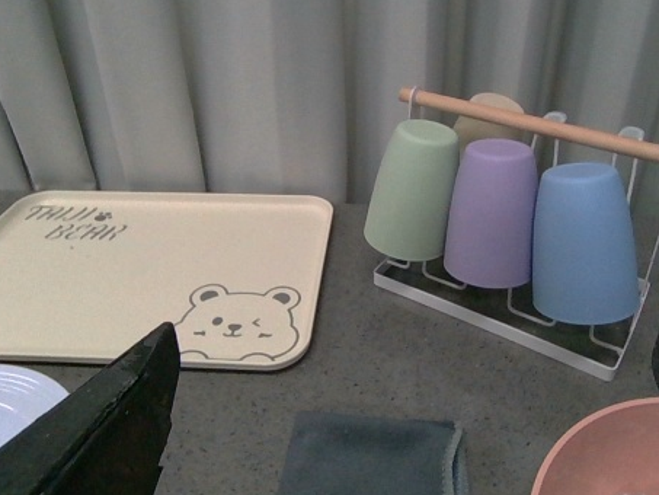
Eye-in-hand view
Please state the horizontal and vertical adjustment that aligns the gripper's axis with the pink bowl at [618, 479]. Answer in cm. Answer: right: 13.8 centimeters, down: 22.2 centimeters
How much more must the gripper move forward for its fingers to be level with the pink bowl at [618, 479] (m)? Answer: 0.127 meters
